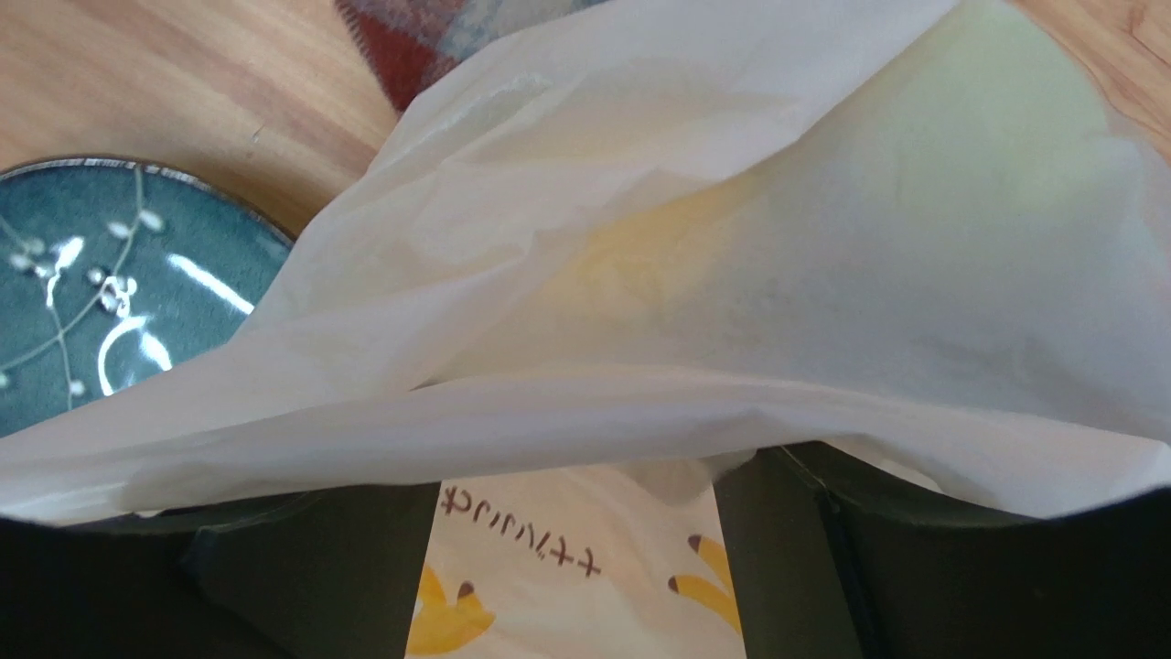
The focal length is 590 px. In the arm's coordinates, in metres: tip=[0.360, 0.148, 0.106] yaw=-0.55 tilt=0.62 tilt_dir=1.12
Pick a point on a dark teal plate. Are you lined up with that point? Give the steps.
Dark teal plate: at (140, 257)
Going straight down, the gripper lands at: (593, 319)
Error right in the image ≈ -0.183 m
Error up in the image ≈ 0.024 m
Image right, in the arm's axes = (cos(yaw), sin(yaw)) = (cos(-0.55), sin(-0.55)) = (0.853, -0.523)
Image up, in the arm's axes = (-sin(yaw), cos(yaw)) = (0.523, 0.853)
Move = error right · image right + error up · image up = -0.183 · (0.853, -0.523) + 0.024 · (0.523, 0.853) = (-0.144, 0.116) m
Target = tip + move = (0.360, 0.148) + (-0.144, 0.116) = (0.216, 0.264) m
Distance to move = √((-0.144)² + 0.116²) = 0.185 m
Lined up (within 0.02 m)? 0.185 ≥ 0.02, so no
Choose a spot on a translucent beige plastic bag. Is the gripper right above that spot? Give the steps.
Translucent beige plastic bag: at (701, 253)
Going straight down, the gripper lands at: (593, 319)
Error right in the image ≈ 0.037 m
Error up in the image ≈ 0.028 m
Image right, in the arm's axes = (cos(yaw), sin(yaw)) = (cos(-0.55), sin(-0.55)) = (0.853, -0.523)
Image up, in the arm's axes = (-sin(yaw), cos(yaw)) = (0.523, 0.853)
Move = error right · image right + error up · image up = 0.037 · (0.853, -0.523) + 0.028 · (0.523, 0.853) = (0.046, 0.005) m
Target = tip + move = (0.360, 0.148) + (0.046, 0.005) = (0.406, 0.153) m
Distance to move = √(0.046² + 0.005²) = 0.046 m
Lined up (within 0.02 m)? 0.046 ≥ 0.02, so no
